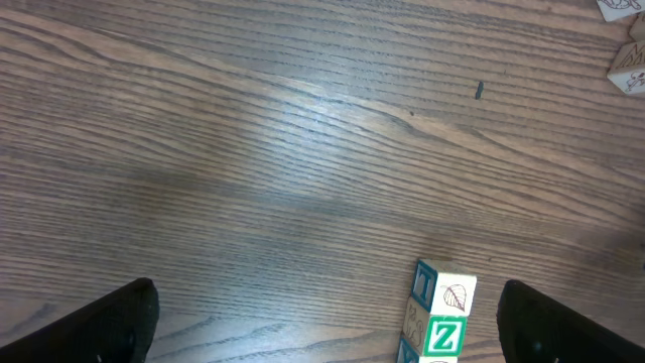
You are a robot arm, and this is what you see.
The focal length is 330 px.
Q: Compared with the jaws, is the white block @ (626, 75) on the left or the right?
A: right
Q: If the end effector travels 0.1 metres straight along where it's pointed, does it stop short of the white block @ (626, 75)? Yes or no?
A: yes
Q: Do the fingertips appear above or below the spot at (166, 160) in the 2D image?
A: below
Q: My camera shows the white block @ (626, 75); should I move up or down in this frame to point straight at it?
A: up
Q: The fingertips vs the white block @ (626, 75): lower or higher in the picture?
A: lower
